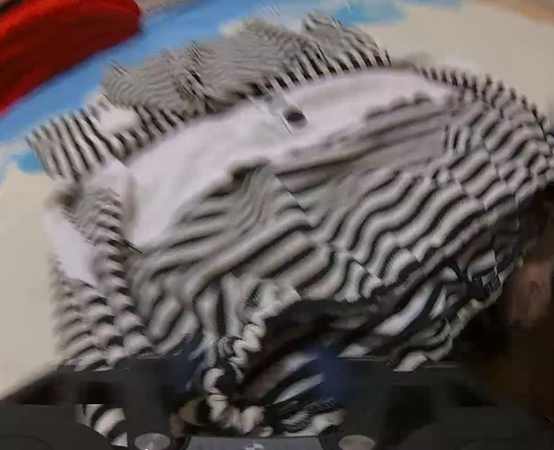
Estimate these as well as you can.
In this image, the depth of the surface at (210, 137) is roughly 0.32 metres.
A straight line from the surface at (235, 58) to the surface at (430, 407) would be 0.45 metres long.
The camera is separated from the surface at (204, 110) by 0.36 metres.
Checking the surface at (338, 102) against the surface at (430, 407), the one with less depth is the surface at (430, 407).
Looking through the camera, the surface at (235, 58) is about 0.42 metres away.
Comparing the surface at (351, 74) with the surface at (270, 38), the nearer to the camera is the surface at (351, 74).
